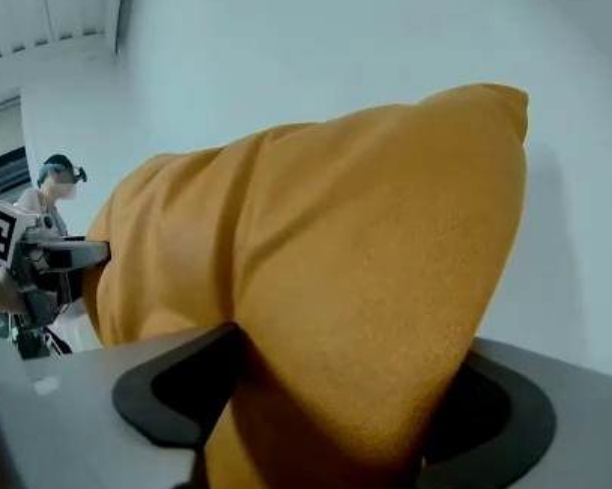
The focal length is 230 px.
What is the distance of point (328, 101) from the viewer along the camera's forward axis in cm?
31.0

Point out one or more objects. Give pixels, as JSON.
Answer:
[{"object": "cloth", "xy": [342, 403]}]

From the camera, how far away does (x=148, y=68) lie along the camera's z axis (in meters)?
0.956

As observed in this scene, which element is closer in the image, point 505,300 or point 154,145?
point 505,300

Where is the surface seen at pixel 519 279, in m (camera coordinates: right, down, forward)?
(0.260, 0.048, 0.212)

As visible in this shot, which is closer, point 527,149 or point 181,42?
point 527,149

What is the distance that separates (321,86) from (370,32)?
11.3cm

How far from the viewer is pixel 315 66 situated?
298mm

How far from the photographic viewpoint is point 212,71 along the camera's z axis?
0.506 m

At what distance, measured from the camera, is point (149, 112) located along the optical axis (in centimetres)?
111.3

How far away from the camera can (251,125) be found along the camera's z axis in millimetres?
472

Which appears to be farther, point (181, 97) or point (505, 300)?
point (181, 97)

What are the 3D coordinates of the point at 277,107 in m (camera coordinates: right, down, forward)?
(-0.059, -0.262, 0.393)

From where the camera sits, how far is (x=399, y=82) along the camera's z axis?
0.225 meters

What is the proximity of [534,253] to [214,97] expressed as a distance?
2.506 ft

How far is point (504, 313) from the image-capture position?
0.239m

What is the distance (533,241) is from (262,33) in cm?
55.7

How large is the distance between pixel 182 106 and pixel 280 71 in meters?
0.616
